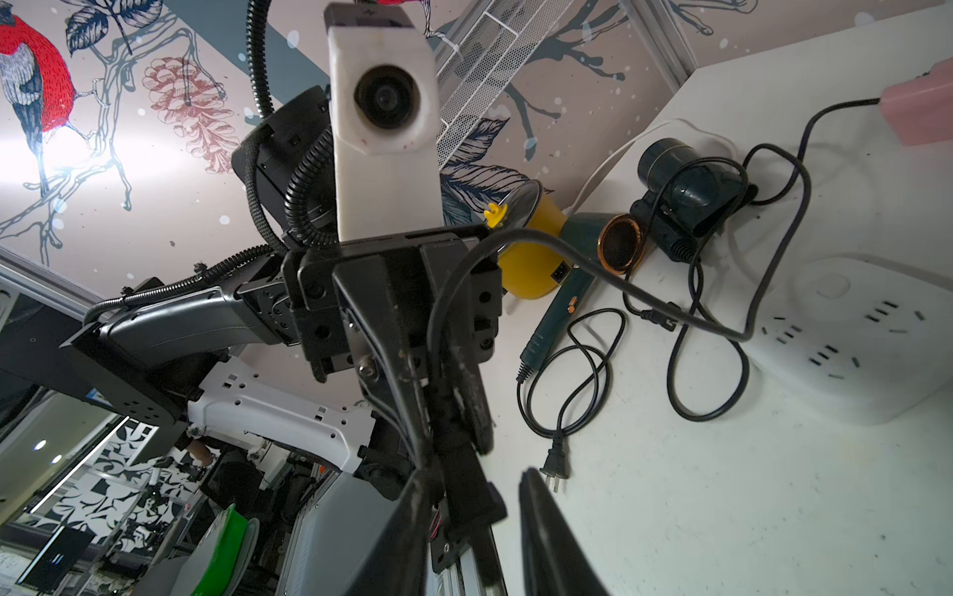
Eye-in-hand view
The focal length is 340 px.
> From the tips of the fingers, how far forward along the approach axis is the white power strip at x=855, y=326?
13.5 centimeters
> What's the remaining forward stroke to the plug at x=554, y=468?
18.6 centimeters
> How far across, left or right, is the white power strip at x=855, y=326 from the jaws?
right: 26.0 centimeters
> Is the plug at x=554, y=468 sitting left or right of the fingertips?
right
